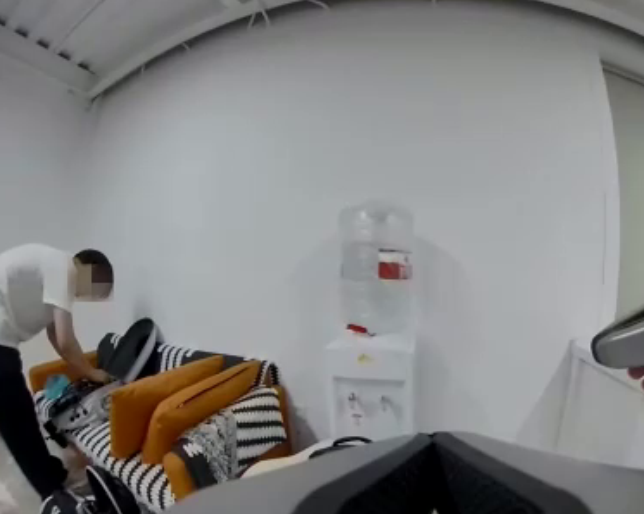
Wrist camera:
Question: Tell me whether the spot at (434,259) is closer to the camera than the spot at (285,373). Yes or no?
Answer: yes

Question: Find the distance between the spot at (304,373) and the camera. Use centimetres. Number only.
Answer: 118.7

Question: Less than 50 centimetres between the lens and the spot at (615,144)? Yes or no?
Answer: no

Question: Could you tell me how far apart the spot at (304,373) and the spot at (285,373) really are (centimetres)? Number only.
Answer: 10.3

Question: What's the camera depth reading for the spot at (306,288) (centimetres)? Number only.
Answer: 121.2

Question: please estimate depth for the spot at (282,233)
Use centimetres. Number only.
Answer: 128.4

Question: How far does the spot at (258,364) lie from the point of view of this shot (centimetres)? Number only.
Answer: 116.9

